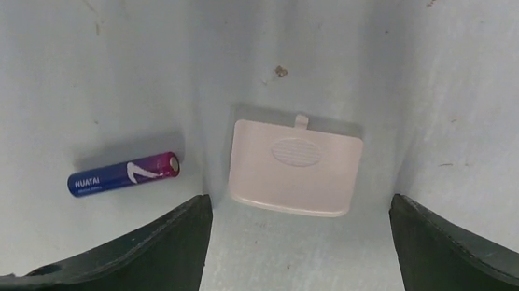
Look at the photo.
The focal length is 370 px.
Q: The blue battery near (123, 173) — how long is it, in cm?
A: 4.4
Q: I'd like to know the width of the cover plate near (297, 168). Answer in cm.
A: 5.1
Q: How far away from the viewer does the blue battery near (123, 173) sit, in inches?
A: 5.4
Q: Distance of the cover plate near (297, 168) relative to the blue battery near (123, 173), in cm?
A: 6.7
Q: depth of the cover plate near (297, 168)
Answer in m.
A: 0.146
